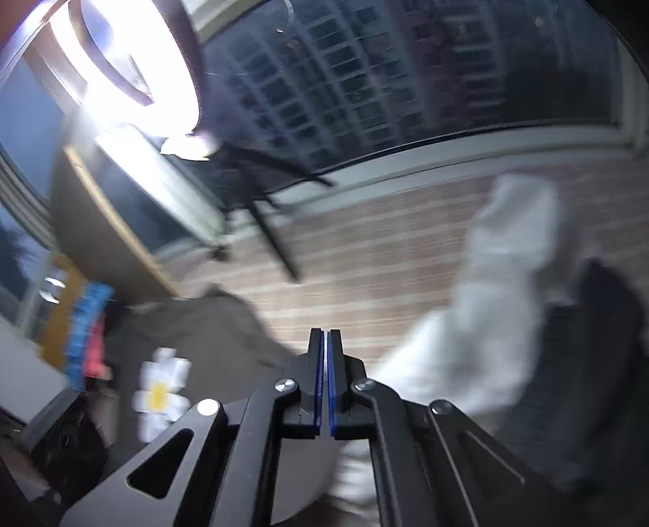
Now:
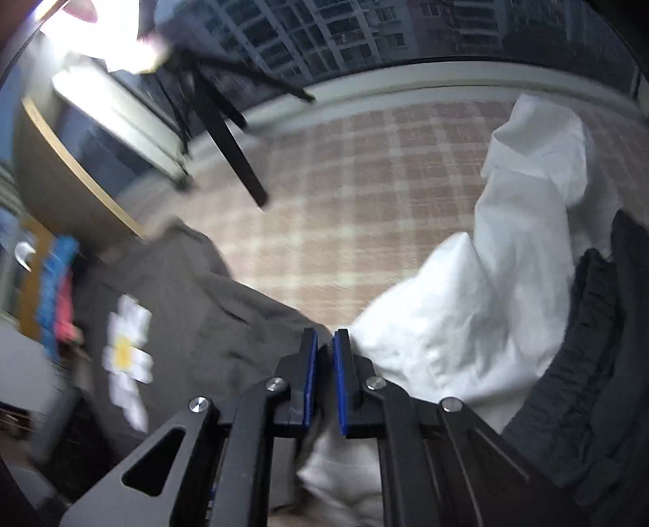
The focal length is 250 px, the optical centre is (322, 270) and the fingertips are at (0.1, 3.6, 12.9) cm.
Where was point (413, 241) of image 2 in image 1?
[415, 311]
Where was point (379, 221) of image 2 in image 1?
[388, 295]
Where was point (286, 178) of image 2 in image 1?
[312, 259]
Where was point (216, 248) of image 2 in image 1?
[255, 313]
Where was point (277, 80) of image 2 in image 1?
[307, 169]
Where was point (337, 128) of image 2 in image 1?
[357, 212]
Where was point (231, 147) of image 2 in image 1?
[266, 223]
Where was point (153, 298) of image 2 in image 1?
[191, 350]
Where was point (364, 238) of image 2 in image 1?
[376, 310]
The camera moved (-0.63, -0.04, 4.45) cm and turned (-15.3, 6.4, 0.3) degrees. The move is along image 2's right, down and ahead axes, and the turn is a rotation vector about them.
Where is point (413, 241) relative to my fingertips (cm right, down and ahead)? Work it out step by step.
In image 1: (415, 311)
Lens distortion: small
Corrected for the turn = (415, 311) rotated by (15.3, -6.4, -0.3) degrees = (384, 243)
Parallax in x = 384 - 413 = -29 px
Pixels from centre = 384 - 322 = 62 px
Depth = (focal length * move right - pixels from centre * move ahead) / parallax = (250 * (-0.63) - 62 * 4.45) / (-29) = (-157.5 - 275.9) / (-29) = -433.4 / (-29) = 14.9 cm
Right of the camera: about 5.8 cm
Down from the camera: about -1.8 cm
Offset = (right, down, depth) - fingertips = (5.8, -1.8, 14.9) - (0.1, 3.6, 12.9) = (5.7, -5.4, 2.0) cm
Between the fingers? no
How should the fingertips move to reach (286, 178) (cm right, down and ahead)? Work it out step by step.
In image 1: (312, 259)
Lens distortion: too large to triangulate
Depth by eye: about 23.1 cm
Right of the camera: about -3.5 cm
Down from the camera: about -9.0 cm
Offset = (right, down, depth) - fingertips = (-3.5, -9.0, 23.1) - (0.1, 3.6, 12.9) = (-3.6, -12.6, 10.2) cm
Between the fingers? no
